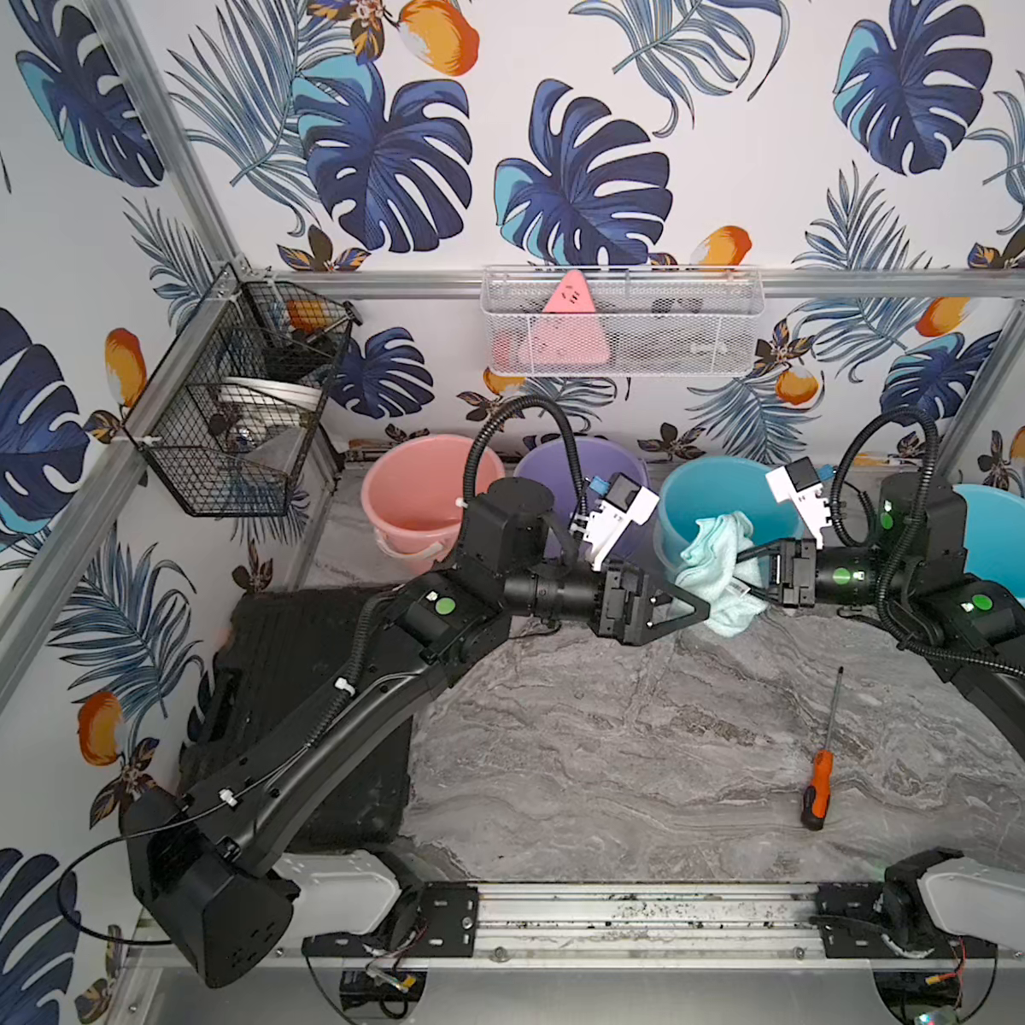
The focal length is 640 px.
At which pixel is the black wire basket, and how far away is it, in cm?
(226, 424), 84.5 cm
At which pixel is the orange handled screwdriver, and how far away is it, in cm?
(815, 809), 81.9 cm
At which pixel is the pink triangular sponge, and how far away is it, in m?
(568, 331), 0.925 m
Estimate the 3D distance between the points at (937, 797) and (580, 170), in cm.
95.9
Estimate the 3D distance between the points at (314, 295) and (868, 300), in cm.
84.3
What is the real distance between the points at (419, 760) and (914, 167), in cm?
103.9
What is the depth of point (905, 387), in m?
1.130
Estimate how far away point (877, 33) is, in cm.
72.7
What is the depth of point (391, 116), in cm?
78.9
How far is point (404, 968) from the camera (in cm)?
74.0
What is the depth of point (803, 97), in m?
0.776
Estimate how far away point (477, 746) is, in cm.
90.1
